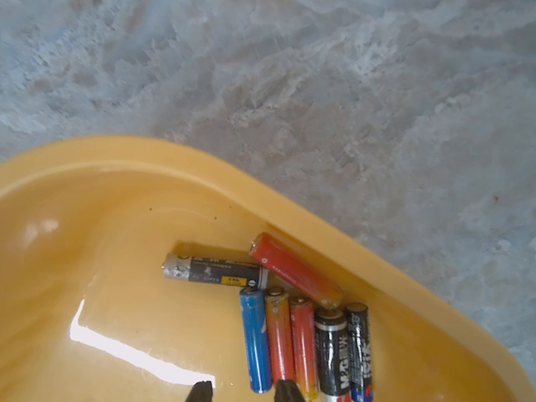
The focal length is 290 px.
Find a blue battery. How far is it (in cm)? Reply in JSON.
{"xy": [252, 296], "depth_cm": 12.1}
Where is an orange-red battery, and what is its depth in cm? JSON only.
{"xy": [269, 252], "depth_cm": 12.0}
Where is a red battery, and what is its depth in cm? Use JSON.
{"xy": [303, 325], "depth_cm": 12.3}
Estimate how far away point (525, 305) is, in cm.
14.4
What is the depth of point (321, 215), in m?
0.13
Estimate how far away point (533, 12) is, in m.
0.12
